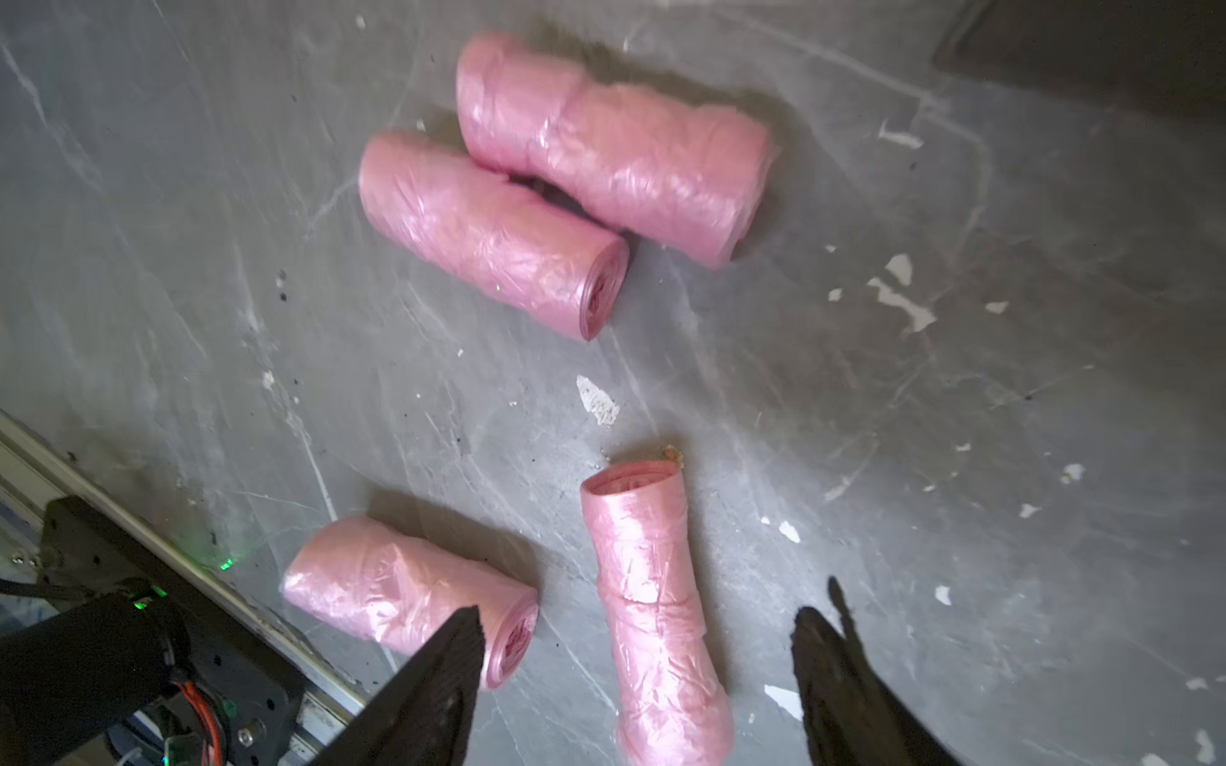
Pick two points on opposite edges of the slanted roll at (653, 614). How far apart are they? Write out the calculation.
True size ≈ 3.4 cm
Opposite edges: (608, 624), (702, 605)
Apparent size = √((702 - 608)² + (624 - 605)²) = 96 px
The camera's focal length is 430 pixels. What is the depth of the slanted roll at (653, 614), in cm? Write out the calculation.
Distance from the camera = focal length × true size / apparent size = 430 × 3.4 / 96 = 15.2 cm
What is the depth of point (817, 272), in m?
0.152
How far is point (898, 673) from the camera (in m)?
0.160
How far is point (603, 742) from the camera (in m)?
0.196
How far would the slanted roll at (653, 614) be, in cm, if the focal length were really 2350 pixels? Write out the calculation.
Distance from the camera = focal length × true size / apparent size = 2350 × 3.4 / 96 = 83.2 cm
